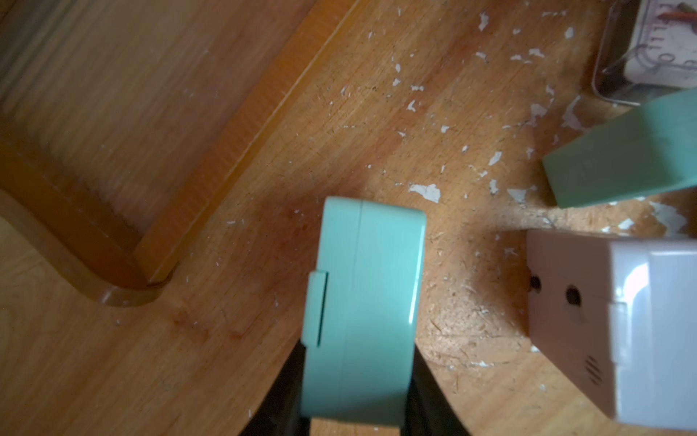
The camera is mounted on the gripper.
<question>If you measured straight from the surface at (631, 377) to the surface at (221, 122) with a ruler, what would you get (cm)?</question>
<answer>21.7 cm</answer>
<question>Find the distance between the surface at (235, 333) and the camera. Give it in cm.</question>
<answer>I'd say 14.9 cm.</answer>
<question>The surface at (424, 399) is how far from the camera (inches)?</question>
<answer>About 2.7 in.</answer>
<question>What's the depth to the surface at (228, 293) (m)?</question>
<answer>Roughly 0.150 m.</answer>
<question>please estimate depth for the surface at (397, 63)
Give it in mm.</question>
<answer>It's roughly 147 mm from the lens.</answer>
